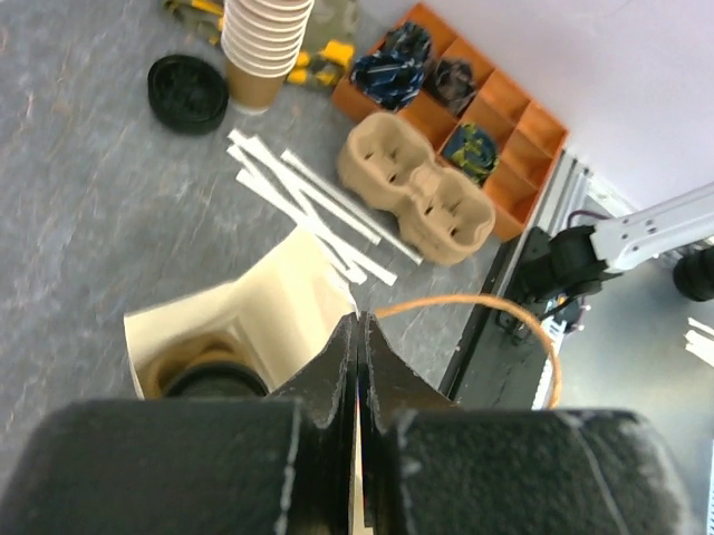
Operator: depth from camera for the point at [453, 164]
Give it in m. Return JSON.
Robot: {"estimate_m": 0.637}
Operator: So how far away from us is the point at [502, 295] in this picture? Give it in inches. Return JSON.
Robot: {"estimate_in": 25.7}
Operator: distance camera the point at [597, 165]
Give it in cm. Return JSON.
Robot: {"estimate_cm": 82.0}
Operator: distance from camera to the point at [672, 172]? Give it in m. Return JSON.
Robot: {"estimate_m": 0.763}
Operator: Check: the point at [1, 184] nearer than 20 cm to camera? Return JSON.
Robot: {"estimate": false}
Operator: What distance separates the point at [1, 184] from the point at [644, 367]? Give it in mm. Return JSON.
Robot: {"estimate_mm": 920}
